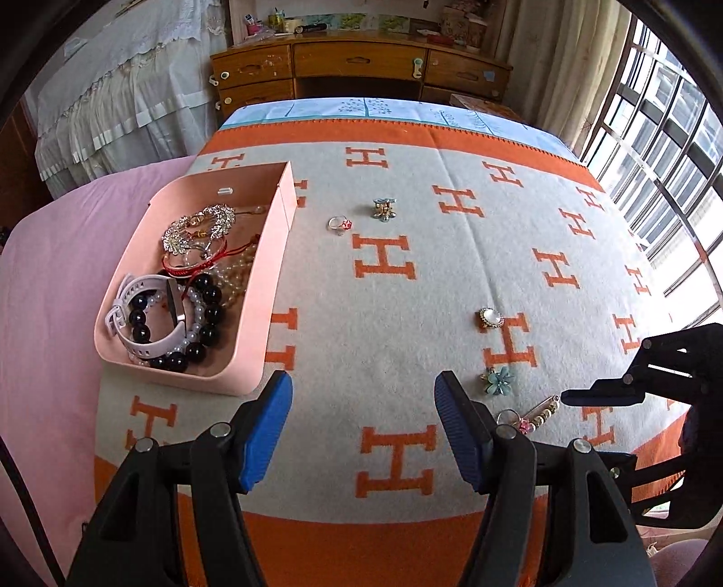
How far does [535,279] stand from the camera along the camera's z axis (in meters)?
0.211

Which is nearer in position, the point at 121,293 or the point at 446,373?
the point at 446,373

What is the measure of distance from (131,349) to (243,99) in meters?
1.177

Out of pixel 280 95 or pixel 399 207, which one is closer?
pixel 399 207

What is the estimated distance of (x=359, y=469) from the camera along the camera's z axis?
0.467 ft

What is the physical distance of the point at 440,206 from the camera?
24.7 cm

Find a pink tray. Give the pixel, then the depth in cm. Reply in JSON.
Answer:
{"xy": [267, 253], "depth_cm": 17.1}

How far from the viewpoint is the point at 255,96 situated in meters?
0.833

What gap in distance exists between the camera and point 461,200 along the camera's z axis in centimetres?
25.4

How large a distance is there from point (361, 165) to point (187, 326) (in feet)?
0.766

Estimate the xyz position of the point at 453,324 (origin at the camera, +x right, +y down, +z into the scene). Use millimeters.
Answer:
(66, 13, 188)

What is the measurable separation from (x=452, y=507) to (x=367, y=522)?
0.169 feet

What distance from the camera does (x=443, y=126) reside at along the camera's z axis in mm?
340

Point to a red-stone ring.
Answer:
(340, 224)

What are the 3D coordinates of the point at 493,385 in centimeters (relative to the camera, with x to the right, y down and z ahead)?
(8.9, 5.3, 16.5)

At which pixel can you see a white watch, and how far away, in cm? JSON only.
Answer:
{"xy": [148, 312], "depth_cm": 18.0}

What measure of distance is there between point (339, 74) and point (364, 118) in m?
0.743

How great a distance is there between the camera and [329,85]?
0.848 metres

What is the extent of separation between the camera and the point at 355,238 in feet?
0.731
